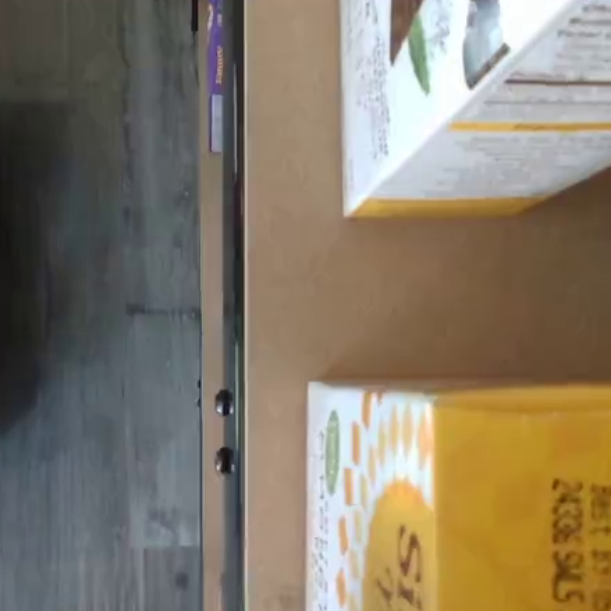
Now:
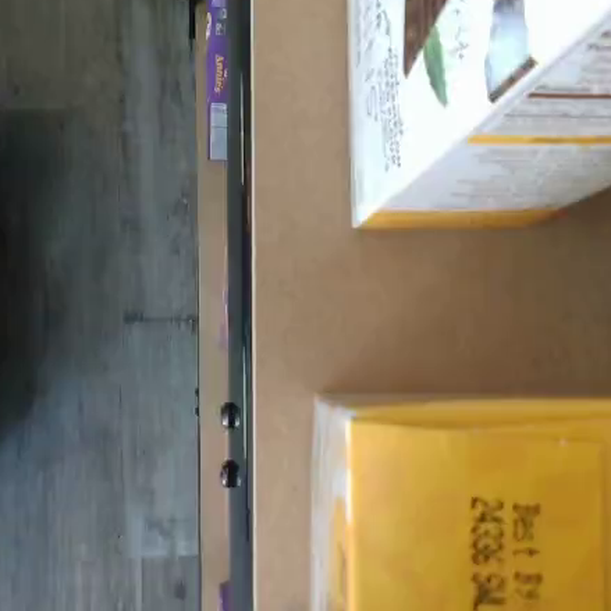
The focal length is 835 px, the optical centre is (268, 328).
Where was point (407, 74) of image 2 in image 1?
[393, 62]
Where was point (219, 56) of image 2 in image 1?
[220, 47]
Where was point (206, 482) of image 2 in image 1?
[207, 472]
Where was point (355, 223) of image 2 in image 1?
[346, 212]
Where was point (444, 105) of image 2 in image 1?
[427, 92]
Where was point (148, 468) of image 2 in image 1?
[150, 459]
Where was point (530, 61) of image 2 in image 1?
[504, 48]
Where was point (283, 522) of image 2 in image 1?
[274, 507]
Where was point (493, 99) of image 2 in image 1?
[471, 86]
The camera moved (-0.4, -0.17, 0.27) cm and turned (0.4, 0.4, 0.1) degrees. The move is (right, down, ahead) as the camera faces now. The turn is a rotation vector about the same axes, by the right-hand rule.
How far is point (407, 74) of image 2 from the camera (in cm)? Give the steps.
In image 1: (393, 62)
Lens distortion: small
Without the rotation = (393, 62) rotated by (-0.4, -0.4, -0.1) degrees = (386, 68)
Shift in x = 386 - 407 = -21 px
Pixels from centre = 386 - 268 = 118 px
Depth = (focal length · move right - pixels from centre · move ahead) / shift = (835 · (-0.4) - 118 · 0.27) / (-21) = (-334 - 31.86) / (-21) = -365.86 / (-21) = 17.4 cm
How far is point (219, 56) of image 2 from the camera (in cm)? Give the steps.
In image 1: (220, 47)
Lens distortion: small
Without the rotation = (220, 47) rotated by (-0.4, -0.4, -0.1) degrees = (214, 53)
Shift in x = 214 - 219 = -5 px, too small to triangulate
Estimated depth ≈ 71.0 cm
